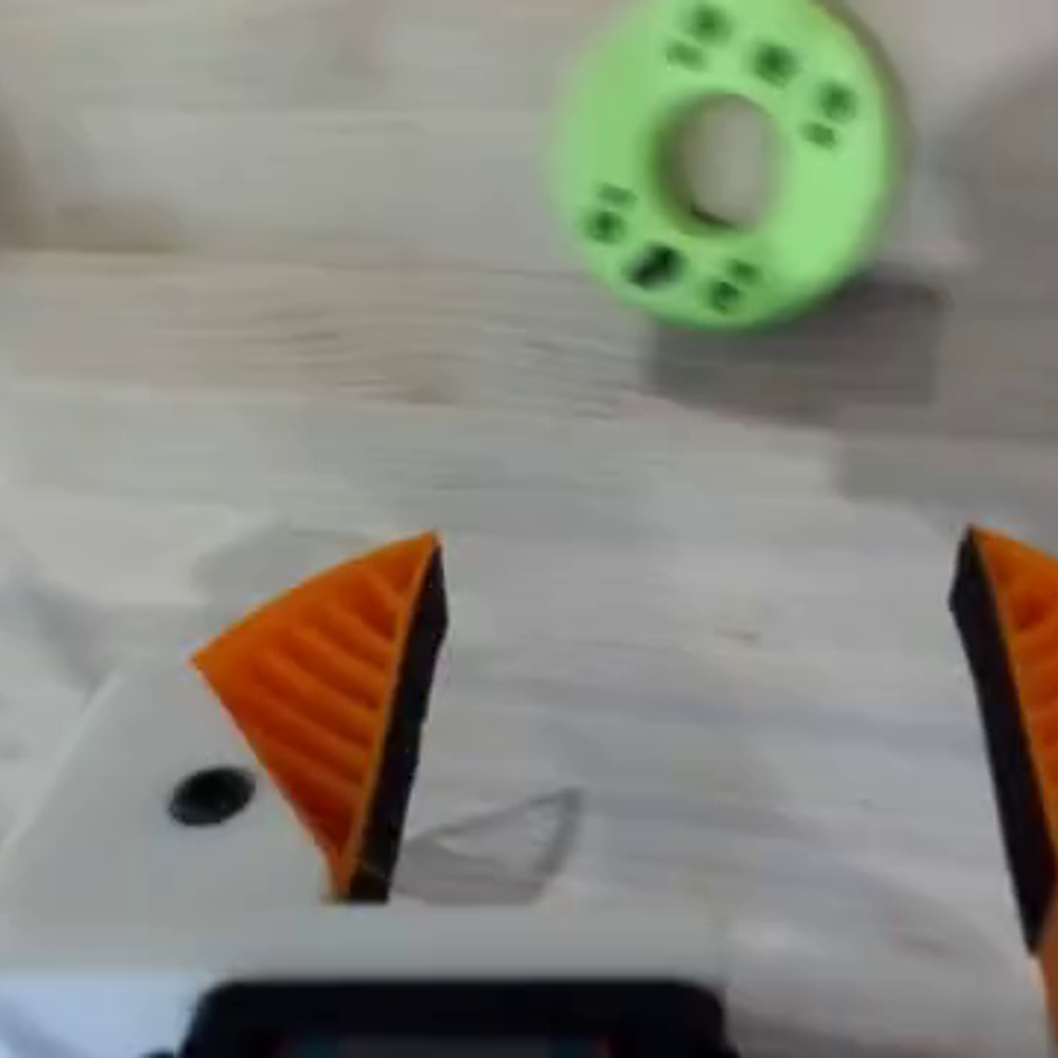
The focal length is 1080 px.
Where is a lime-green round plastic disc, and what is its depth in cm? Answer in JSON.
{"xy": [774, 54], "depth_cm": 26.8}
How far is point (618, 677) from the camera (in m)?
0.377
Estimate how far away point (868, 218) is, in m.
0.274
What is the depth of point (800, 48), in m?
0.262
